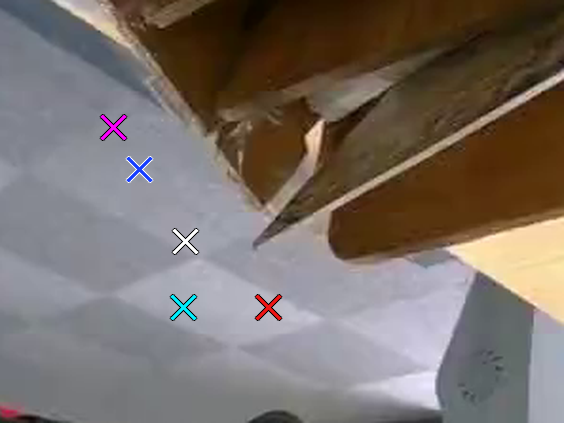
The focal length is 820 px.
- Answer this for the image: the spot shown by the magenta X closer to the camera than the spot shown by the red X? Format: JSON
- {"answer": true}
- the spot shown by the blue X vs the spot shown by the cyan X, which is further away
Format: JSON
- {"answer": "spot shown by the cyan X"}
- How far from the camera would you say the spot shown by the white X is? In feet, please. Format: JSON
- {"answer_ft": 7.6}
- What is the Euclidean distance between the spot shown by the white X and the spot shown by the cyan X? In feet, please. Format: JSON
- {"answer_ft": 1.7}
